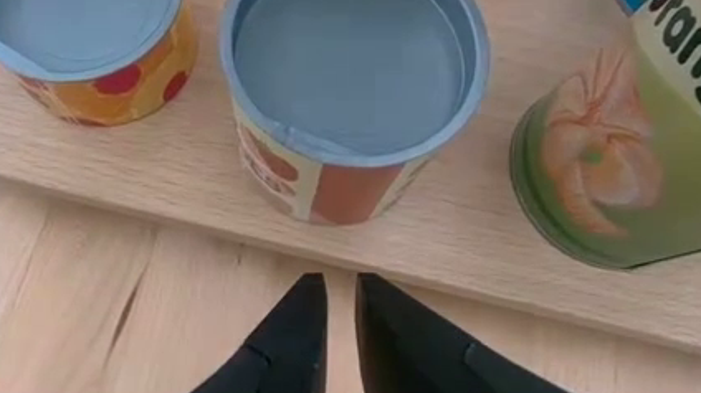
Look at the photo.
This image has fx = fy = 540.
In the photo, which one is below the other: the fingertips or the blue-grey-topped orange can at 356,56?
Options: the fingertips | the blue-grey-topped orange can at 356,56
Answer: the fingertips
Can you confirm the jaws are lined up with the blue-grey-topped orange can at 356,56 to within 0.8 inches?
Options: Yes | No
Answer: No
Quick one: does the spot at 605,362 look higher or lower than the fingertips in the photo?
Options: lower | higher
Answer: lower
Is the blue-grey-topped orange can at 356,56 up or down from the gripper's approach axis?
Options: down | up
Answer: up
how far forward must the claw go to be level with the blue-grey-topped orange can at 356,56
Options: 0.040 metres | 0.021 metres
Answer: 0.040 metres
